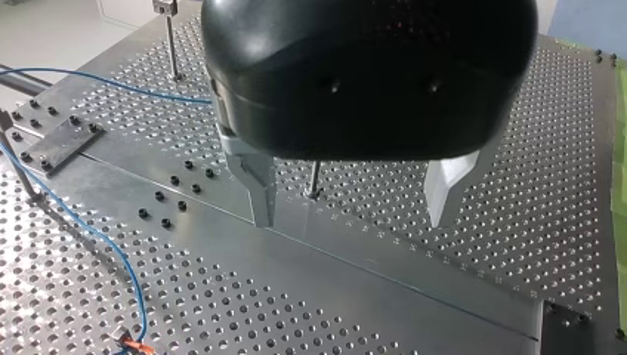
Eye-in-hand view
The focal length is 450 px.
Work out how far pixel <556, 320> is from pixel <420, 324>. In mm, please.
Around 149 mm.
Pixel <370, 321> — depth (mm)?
Around 459 mm.
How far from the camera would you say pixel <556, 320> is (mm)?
Around 480 mm.
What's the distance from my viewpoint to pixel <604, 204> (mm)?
Around 618 mm.
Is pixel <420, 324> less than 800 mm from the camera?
Yes.
